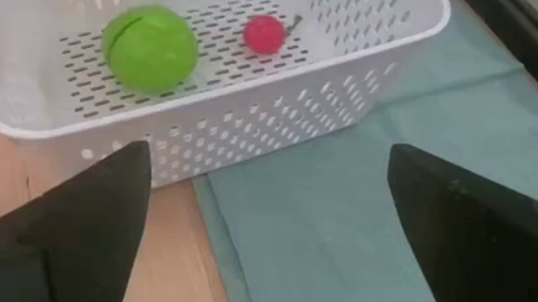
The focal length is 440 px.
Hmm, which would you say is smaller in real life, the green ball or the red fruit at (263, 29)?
the red fruit
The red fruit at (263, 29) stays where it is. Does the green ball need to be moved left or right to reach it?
right
